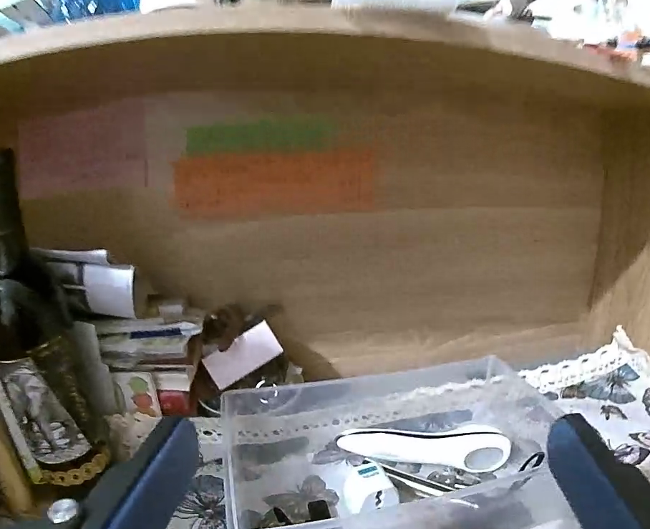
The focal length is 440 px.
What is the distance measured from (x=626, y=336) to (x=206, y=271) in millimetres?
493

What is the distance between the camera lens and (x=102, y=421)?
1.002ft

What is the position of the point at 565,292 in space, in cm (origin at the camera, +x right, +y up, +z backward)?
(32.3, -3.4, -52.9)

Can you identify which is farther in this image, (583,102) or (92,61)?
(583,102)

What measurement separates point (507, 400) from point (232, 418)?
0.248 metres

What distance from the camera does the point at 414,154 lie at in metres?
0.450

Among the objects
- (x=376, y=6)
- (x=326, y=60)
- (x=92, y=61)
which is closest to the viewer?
(x=376, y=6)

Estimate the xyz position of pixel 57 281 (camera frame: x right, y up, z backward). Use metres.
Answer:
(-0.195, -0.009, -0.277)

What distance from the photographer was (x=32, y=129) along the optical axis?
0.368 metres

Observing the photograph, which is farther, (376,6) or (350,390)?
(350,390)

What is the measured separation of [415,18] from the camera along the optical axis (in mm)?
208

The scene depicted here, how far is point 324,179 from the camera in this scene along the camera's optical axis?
0.442 meters

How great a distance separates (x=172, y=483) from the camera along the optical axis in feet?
0.302

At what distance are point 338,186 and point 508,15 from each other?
255 millimetres

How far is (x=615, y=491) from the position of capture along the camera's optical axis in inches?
2.54

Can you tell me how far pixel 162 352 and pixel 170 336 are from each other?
18mm

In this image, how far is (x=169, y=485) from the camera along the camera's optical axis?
0.296 ft

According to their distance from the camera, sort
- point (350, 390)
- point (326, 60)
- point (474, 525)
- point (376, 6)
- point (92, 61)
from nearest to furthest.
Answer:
point (376, 6) → point (92, 61) → point (474, 525) → point (326, 60) → point (350, 390)

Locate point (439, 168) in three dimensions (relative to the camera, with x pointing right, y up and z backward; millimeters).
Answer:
(123, 105, -459)

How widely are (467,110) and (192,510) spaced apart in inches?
18.51

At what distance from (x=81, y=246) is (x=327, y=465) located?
32.7cm

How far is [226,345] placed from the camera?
378 mm

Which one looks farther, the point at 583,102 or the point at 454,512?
the point at 583,102
